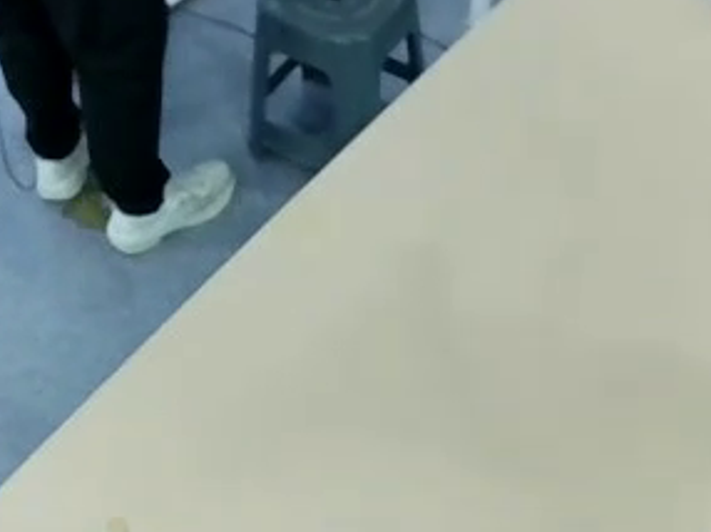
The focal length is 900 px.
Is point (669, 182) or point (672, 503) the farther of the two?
point (669, 182)

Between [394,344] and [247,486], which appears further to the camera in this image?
[394,344]

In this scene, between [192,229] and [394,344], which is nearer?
[394,344]

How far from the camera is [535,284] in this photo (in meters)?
0.812

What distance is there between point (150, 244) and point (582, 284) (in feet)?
4.192

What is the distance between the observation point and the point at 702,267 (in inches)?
32.53

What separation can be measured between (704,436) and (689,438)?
0.59 inches

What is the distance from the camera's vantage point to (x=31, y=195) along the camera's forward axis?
80.08 inches

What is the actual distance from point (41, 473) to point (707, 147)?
737mm

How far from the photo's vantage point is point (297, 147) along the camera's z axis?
2041 millimetres

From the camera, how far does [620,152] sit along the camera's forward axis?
908 millimetres

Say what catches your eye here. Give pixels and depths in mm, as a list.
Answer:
- bare beige table (490, 359): 765 mm
- black stool (336, 23): 1731 mm

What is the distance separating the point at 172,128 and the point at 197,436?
1.539 meters

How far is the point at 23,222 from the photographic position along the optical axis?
6.528 feet

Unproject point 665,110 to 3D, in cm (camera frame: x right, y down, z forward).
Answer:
(34.1, -17.4, 94.7)

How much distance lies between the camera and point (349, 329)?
2.562 ft

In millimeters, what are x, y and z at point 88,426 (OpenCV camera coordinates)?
(-223, 133, 724)

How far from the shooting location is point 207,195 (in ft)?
6.294
